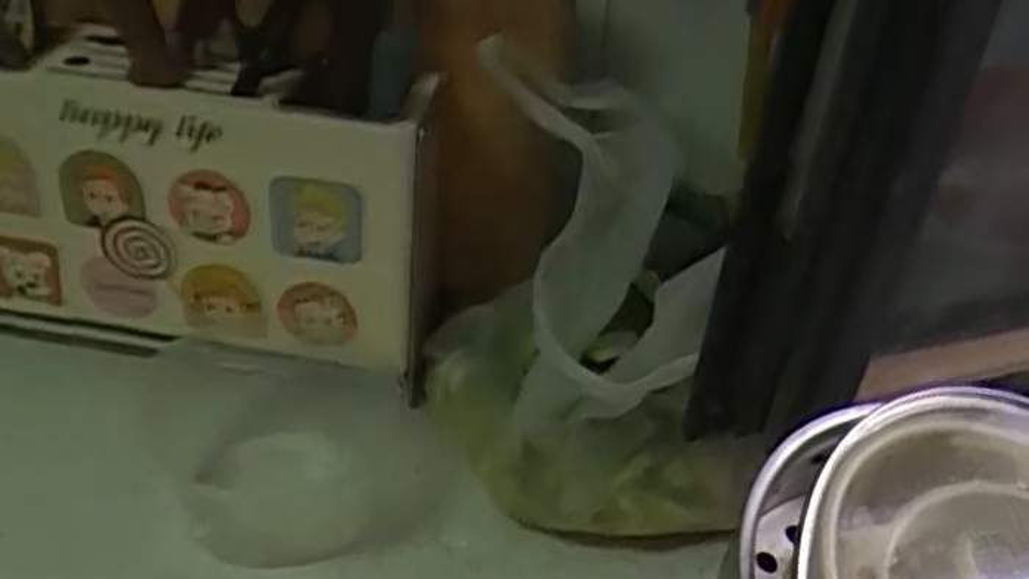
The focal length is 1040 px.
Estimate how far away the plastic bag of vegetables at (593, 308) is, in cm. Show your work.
Endpoints: (593, 81), (590, 535)
Actual size ≈ 30.1 cm
Size in pixels = √((593 - 590)² + (535 - 81)²) = 454 px
Distance = focal length · actual size / size in pixels = 1040 · 30.1 / 454 = 69.0 cm
